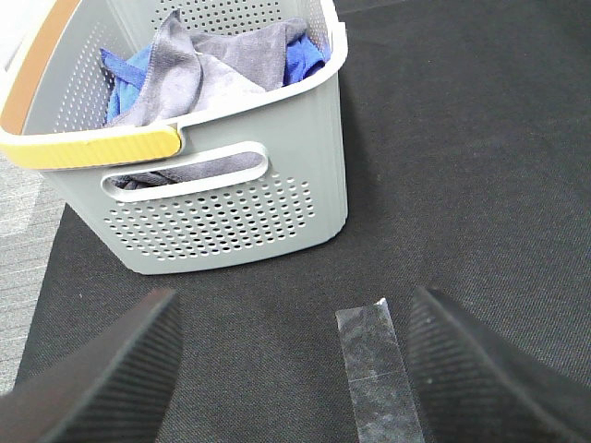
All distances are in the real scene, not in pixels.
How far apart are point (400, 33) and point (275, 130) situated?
16.34 inches

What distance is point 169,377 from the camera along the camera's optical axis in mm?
111

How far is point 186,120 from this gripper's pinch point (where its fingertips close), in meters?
0.207

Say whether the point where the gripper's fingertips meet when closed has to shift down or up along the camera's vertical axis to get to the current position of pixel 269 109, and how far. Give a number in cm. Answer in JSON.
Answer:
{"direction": "up", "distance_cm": 9.3}

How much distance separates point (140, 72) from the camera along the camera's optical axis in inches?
20.55

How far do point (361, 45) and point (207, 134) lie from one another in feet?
1.350

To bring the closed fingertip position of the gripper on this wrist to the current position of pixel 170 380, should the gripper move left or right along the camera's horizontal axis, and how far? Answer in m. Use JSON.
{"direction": "left", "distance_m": 0.030}

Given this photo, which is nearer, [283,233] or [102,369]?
[102,369]

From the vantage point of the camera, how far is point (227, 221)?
0.385 meters

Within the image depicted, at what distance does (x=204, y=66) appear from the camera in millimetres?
505

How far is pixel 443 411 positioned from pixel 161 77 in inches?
18.59

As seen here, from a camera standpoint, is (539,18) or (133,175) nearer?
(133,175)

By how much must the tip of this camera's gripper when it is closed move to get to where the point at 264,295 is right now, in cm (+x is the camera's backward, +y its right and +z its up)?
(-29.8, -2.7, -5.5)

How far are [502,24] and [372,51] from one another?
0.177 meters

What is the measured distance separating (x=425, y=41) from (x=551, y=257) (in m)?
0.357

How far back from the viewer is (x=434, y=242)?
16.74 inches

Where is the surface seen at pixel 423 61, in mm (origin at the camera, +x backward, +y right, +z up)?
(-602, 170, 184)

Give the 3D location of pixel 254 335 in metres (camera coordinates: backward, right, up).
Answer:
(-0.396, -0.034, -0.116)

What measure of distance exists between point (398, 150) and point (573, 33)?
0.297 metres

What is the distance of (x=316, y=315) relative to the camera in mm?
398

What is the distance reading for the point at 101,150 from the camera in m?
0.304

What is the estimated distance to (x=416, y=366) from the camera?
0.375 ft

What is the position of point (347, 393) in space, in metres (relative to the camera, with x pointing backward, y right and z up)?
(-0.353, 0.041, -0.148)

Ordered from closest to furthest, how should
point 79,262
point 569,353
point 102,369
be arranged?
1. point 102,369
2. point 569,353
3. point 79,262

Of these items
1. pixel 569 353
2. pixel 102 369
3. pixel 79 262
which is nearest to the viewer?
pixel 102 369

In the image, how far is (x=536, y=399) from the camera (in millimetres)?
70

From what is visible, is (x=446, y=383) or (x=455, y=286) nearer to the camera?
(x=446, y=383)
